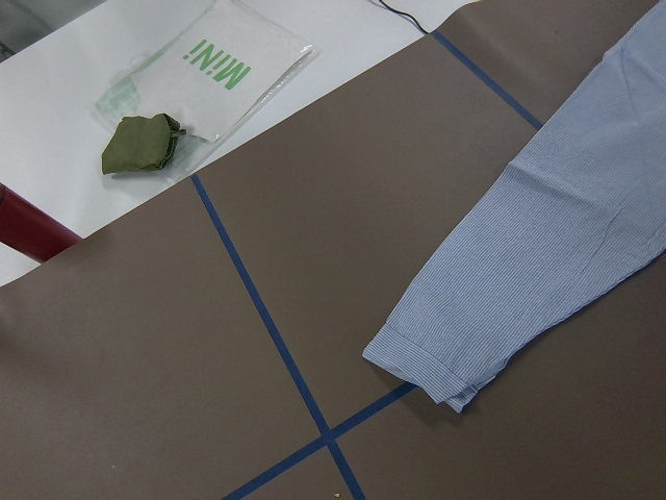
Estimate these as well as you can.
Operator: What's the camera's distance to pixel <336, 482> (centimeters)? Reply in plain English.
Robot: Relative to the camera, pixel <336, 482> sits at a depth of 47.0 centimeters.
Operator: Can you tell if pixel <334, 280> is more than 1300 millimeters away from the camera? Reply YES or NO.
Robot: NO
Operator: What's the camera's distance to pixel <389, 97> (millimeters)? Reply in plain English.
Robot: The distance between the lens and pixel <389, 97> is 662 millimeters.
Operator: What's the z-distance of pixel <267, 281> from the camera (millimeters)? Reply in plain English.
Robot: In this image, the depth of pixel <267, 281> is roughly 580 millimeters.
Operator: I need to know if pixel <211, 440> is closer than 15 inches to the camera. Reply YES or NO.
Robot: NO
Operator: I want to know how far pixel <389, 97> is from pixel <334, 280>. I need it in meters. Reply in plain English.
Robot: The distance of pixel <389, 97> from pixel <334, 280> is about 0.275 meters.
